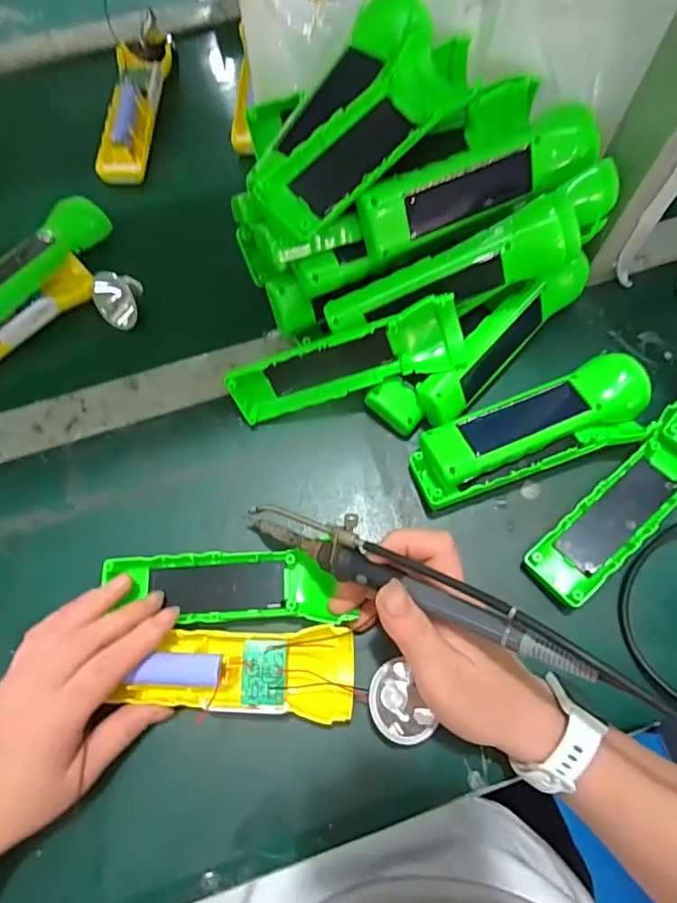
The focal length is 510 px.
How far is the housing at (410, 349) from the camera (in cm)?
35.4
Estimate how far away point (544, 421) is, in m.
0.343
